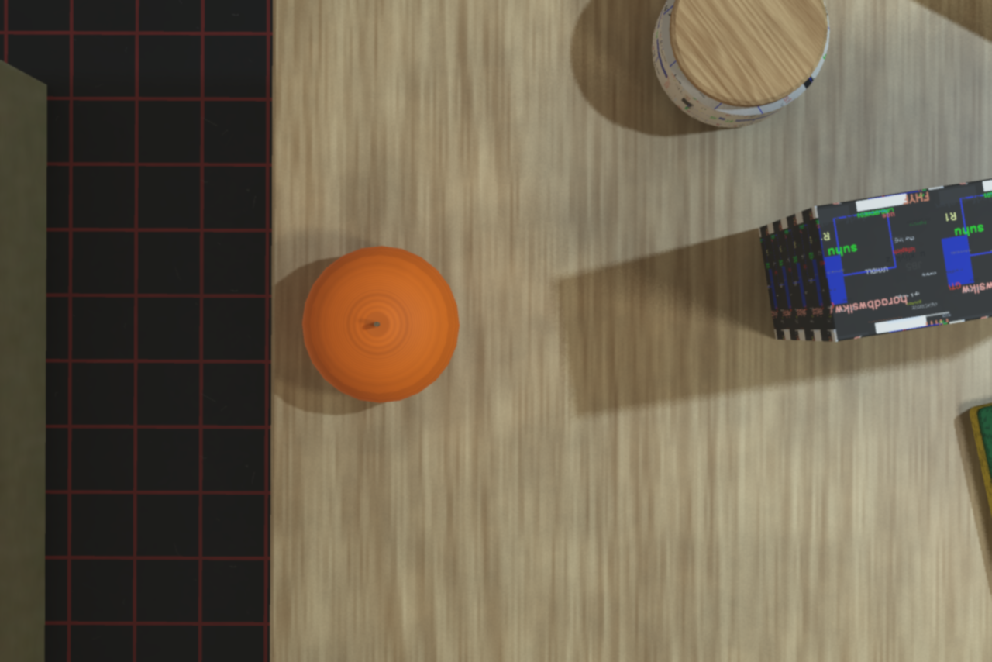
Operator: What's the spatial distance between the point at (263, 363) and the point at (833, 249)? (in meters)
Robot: 1.015m.
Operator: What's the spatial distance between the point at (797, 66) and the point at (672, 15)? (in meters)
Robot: 0.067m.
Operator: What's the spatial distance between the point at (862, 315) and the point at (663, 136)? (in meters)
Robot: 0.253m.
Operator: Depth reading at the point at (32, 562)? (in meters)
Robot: 1.931m.
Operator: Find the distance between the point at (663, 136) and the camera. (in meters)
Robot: 1.253m.
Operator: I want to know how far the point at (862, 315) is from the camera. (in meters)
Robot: 1.031m.
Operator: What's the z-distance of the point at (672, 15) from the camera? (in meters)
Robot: 1.157m.
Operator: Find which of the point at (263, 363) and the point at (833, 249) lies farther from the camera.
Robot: The point at (263, 363).
